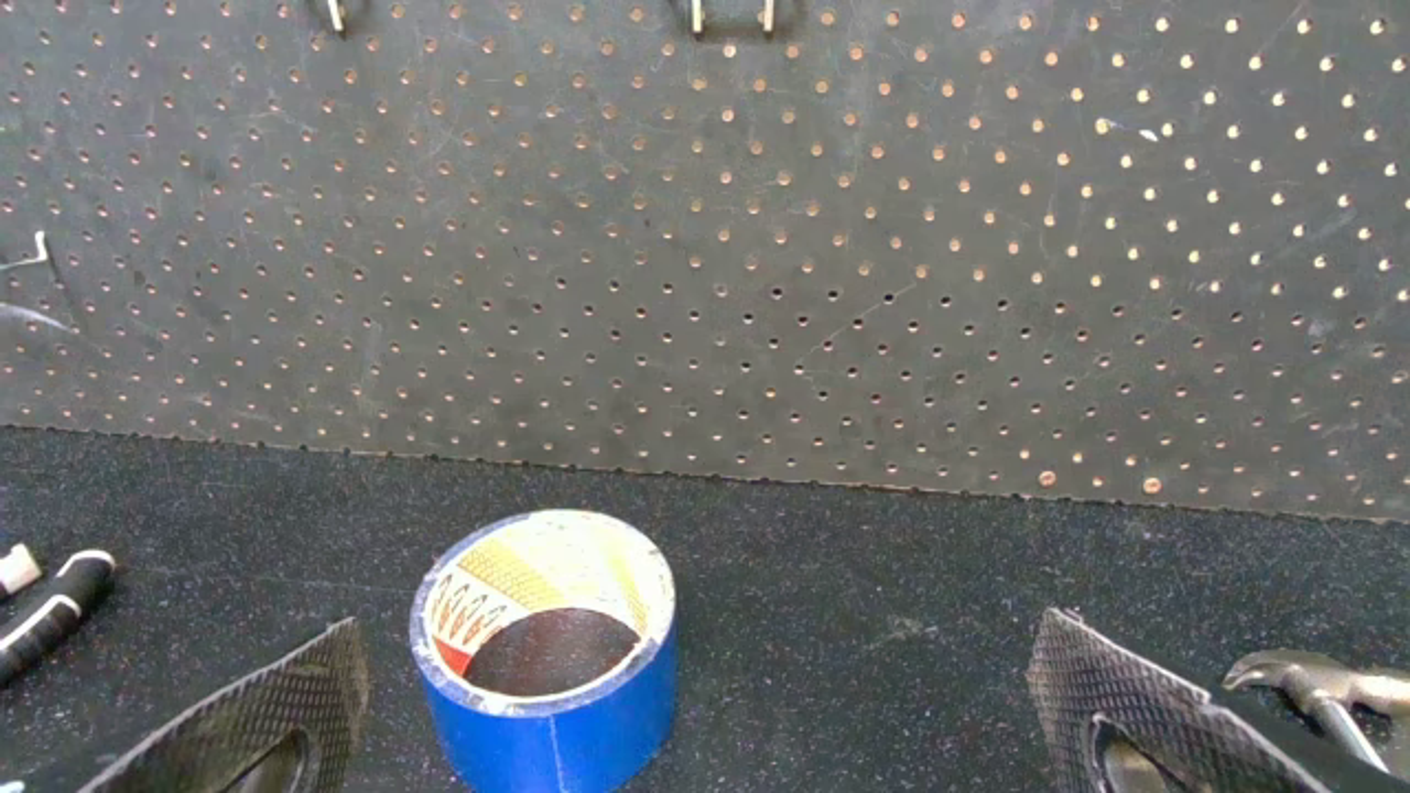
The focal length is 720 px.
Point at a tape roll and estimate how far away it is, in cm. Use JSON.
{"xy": [545, 598], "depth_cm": 29.8}
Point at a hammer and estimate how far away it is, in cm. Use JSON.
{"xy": [1325, 686], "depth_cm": 25.6}
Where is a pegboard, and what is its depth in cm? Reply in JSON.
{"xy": [917, 243], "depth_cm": 31.9}
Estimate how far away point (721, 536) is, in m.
0.35
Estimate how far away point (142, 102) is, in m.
0.34
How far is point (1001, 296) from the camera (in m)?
0.33
